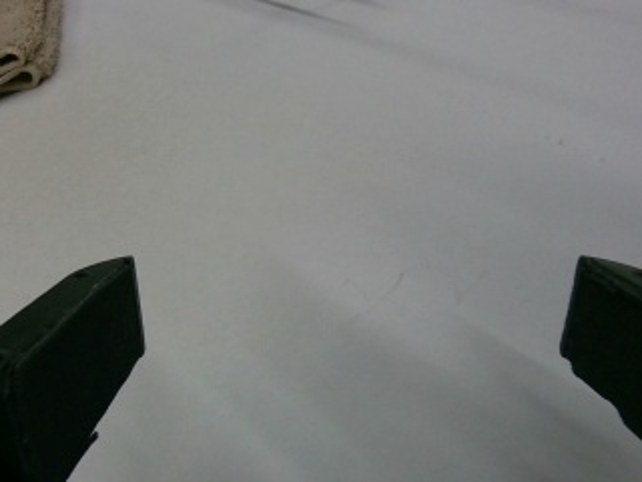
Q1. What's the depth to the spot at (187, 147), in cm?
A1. 19.0cm

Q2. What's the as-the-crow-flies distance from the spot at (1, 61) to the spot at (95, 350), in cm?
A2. 24.0cm

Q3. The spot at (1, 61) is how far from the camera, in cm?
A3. 23.1cm

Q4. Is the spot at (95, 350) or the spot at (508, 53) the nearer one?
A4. the spot at (95, 350)

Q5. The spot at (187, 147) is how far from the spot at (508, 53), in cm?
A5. 14.7cm

